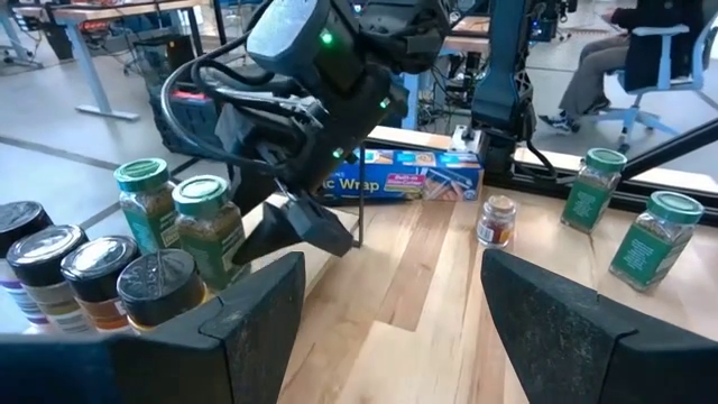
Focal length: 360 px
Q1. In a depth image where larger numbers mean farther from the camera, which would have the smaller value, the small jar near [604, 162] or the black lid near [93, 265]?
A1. the black lid

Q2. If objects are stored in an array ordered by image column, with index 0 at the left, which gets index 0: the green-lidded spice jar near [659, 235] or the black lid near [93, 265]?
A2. the black lid

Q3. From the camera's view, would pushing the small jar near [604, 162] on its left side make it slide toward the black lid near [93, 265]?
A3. no

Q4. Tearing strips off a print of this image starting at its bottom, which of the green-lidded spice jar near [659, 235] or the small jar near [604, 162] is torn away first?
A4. the green-lidded spice jar

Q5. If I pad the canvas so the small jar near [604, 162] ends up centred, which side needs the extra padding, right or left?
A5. right

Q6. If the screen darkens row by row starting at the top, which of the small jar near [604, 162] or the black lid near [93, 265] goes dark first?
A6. the small jar

